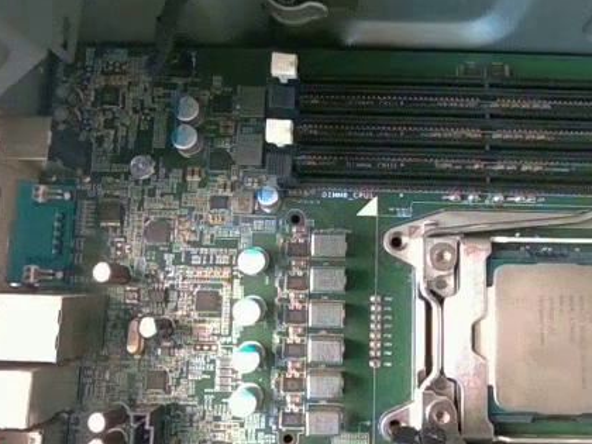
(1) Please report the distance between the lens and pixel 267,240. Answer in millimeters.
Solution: 177 mm
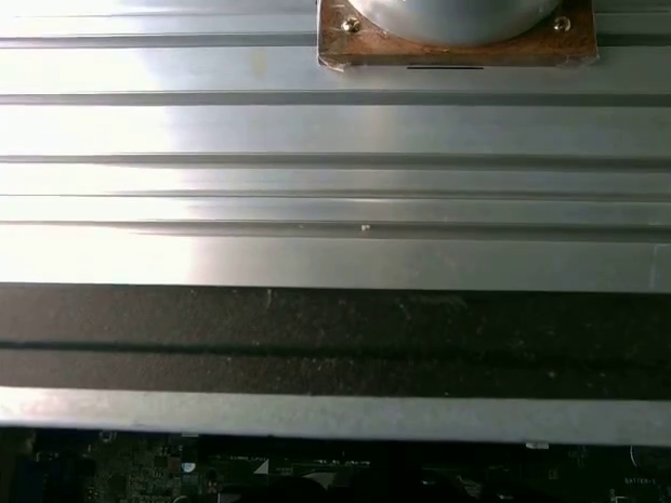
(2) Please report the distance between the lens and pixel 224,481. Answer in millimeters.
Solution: 189 mm
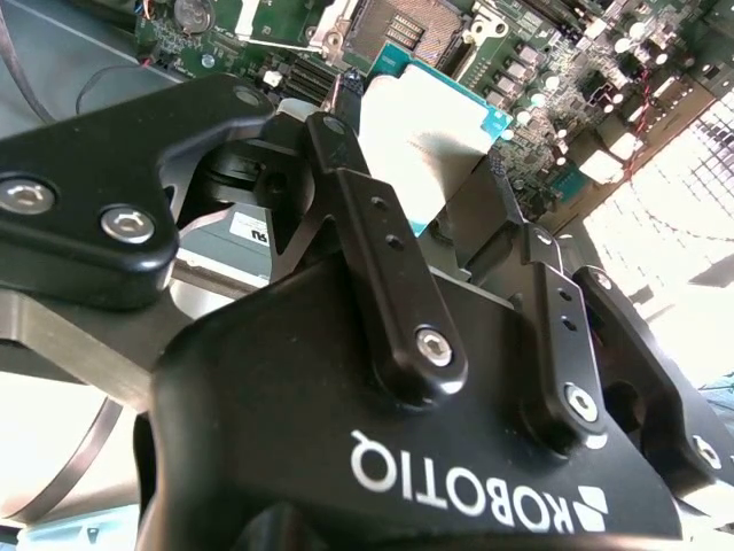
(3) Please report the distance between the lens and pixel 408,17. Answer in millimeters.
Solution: 258 mm
